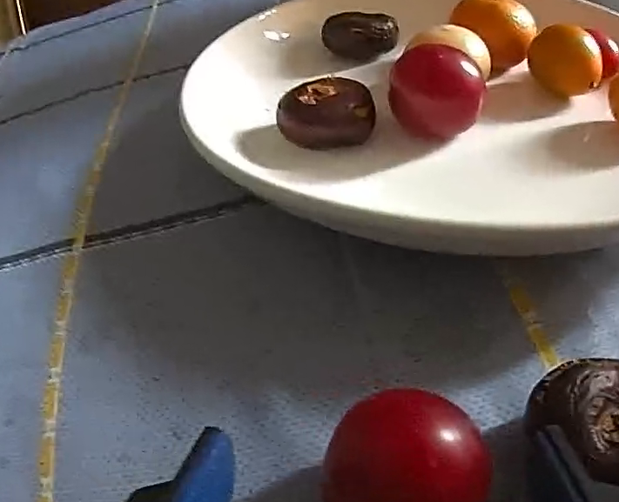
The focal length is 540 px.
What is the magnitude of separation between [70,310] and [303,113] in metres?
0.119

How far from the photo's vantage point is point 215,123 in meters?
0.223

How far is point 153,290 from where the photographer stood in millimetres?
190

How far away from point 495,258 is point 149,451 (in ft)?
0.425

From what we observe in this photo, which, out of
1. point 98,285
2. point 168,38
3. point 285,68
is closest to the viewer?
point 98,285

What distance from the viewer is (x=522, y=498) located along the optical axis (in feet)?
0.387

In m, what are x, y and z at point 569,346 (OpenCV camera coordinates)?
(0.079, 0.029, 0.148)

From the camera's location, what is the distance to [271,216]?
0.690ft

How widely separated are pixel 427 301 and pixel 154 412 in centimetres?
9.3

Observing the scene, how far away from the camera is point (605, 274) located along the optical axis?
0.546 feet

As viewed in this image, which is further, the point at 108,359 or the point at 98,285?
the point at 98,285

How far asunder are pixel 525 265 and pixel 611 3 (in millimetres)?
303

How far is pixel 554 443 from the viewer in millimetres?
93

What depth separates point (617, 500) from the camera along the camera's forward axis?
73 millimetres

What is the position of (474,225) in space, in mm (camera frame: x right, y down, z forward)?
(43, -7, 137)

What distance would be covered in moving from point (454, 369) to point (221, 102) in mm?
161

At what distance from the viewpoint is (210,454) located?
0.329 ft

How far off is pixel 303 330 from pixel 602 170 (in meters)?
0.139

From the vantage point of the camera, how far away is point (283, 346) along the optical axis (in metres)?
0.164

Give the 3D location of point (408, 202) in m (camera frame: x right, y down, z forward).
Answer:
(0.036, -0.018, 0.192)

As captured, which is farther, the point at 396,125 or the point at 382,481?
the point at 396,125

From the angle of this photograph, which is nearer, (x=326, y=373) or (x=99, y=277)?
(x=326, y=373)

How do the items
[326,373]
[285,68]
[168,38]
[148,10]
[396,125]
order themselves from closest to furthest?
1. [326,373]
2. [396,125]
3. [285,68]
4. [168,38]
5. [148,10]
